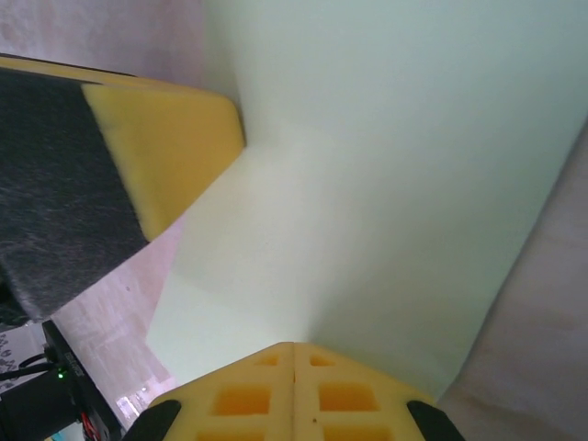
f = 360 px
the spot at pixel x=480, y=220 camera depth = 66 millimetres
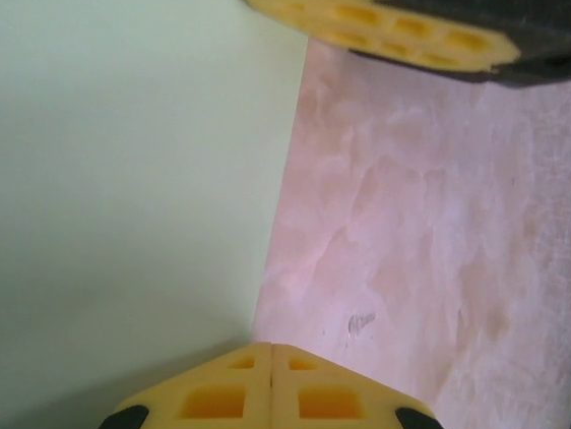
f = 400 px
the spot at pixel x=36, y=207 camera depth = 64 millimetres
